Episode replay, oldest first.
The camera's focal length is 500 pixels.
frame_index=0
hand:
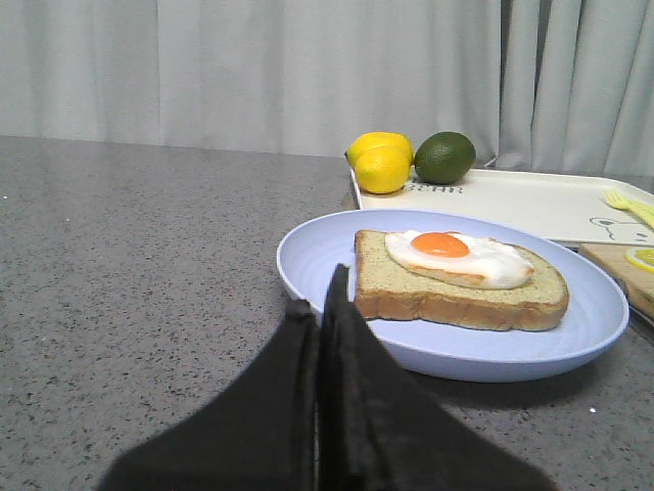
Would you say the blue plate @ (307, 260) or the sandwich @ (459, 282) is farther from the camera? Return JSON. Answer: {"result": "blue plate"}
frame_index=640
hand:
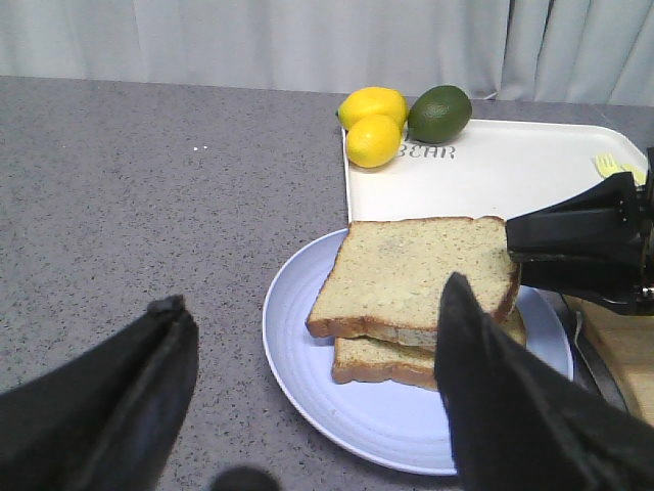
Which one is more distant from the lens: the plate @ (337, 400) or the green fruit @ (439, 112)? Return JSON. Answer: {"result": "green fruit"}
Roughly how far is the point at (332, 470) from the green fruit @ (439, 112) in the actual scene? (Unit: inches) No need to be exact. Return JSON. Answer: {"result_in": 17}
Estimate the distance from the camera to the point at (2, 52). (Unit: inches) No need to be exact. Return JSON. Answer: {"result_in": 28}
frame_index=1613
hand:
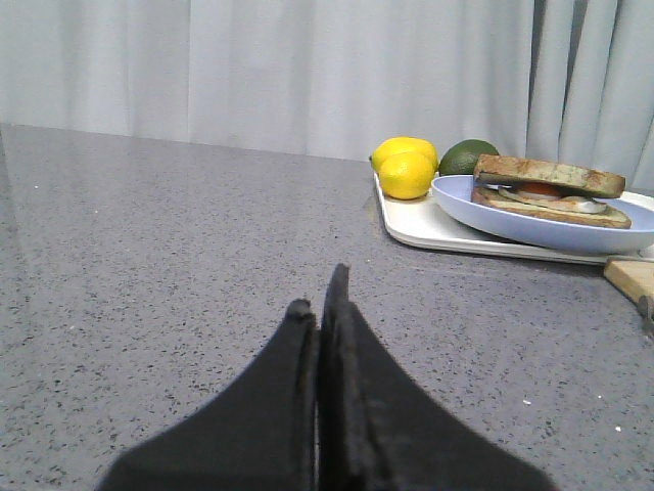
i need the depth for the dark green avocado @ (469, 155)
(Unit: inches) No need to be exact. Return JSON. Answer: {"result_in": 25}
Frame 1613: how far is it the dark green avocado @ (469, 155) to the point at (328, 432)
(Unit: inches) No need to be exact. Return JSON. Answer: {"result_in": 23}
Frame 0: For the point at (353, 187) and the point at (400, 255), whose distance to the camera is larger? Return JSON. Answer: {"result": "point at (353, 187)"}
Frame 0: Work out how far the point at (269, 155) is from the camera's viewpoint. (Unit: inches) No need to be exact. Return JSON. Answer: {"result_in": 30}
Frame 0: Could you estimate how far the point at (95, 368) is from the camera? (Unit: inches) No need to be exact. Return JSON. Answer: {"result_in": 10}
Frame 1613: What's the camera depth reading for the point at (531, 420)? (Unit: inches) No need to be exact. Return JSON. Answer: {"result_in": 10}
